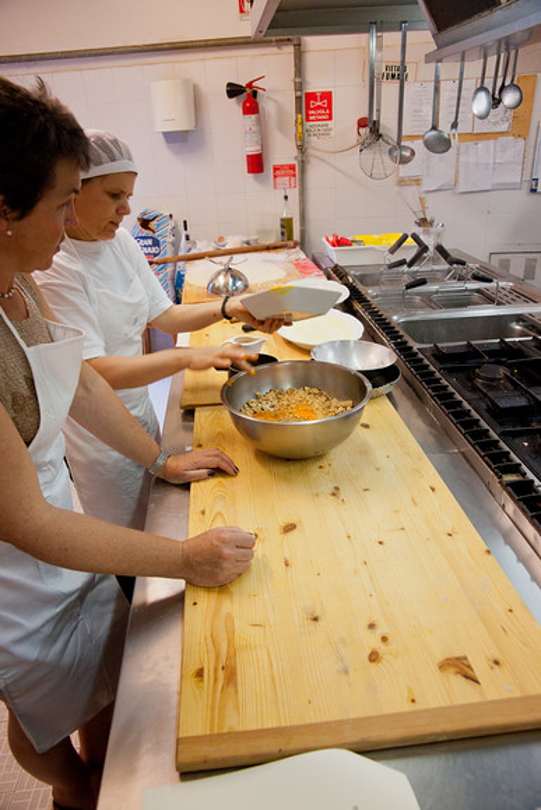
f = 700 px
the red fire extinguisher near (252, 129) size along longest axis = 0.5 m
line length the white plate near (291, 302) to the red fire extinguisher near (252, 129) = 2.0 m
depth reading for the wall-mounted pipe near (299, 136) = 3.6 m
